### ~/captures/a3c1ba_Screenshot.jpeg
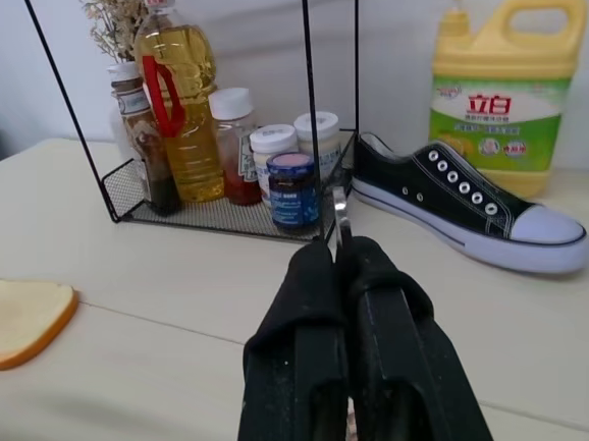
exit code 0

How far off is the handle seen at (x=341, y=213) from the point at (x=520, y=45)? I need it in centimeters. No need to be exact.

Approx. 41 cm.

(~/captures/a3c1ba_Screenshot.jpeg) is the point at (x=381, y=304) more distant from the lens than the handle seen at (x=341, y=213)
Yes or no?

No.

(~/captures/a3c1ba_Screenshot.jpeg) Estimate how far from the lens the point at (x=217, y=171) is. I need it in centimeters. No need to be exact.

Approx. 53 cm.

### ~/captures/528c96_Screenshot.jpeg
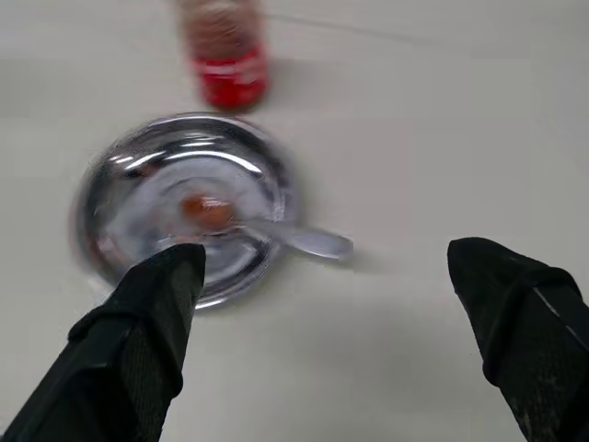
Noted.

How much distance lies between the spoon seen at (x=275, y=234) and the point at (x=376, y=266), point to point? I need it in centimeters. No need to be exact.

Approx. 7 cm.

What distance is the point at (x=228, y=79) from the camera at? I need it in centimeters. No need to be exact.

Approx. 26 cm.

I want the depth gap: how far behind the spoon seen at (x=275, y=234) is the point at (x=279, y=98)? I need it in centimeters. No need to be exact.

Approx. 7 cm.

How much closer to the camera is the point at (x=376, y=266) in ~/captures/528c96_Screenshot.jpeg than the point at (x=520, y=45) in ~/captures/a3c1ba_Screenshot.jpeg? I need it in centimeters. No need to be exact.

17 cm.

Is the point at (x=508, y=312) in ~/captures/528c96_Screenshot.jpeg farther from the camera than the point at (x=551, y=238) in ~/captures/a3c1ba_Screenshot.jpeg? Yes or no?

No.

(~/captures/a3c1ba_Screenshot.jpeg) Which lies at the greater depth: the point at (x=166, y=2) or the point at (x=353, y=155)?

The point at (x=353, y=155).

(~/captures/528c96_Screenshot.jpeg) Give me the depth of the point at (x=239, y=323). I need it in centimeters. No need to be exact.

Approx. 21 cm.

